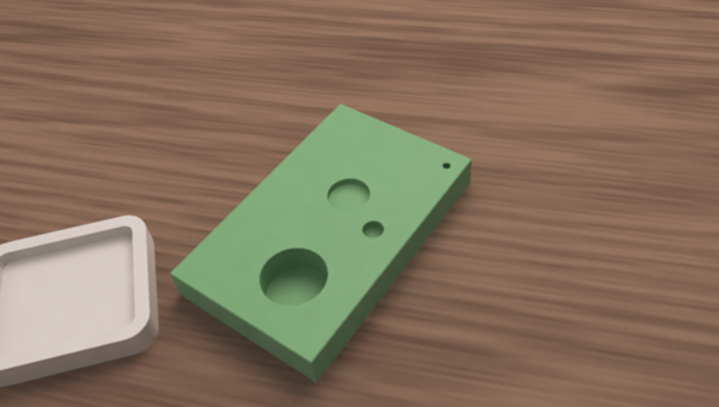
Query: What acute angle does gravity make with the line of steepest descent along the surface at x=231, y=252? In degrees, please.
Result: 90
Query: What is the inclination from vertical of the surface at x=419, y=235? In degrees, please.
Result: 0
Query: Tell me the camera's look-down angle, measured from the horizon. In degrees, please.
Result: 50
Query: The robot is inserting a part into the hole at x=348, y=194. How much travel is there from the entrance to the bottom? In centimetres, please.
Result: 0.5
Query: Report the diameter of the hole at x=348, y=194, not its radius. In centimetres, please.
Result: 2.4
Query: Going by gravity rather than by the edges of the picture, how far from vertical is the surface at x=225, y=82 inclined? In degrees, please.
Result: 90
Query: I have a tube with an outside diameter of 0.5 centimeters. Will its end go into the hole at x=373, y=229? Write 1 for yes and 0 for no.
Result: 1
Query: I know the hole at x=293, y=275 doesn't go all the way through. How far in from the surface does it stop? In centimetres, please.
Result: 1.8
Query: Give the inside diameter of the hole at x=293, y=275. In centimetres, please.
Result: 3.5
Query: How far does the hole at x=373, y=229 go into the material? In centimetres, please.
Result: 0.6
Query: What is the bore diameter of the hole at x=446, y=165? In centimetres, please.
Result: 0.5
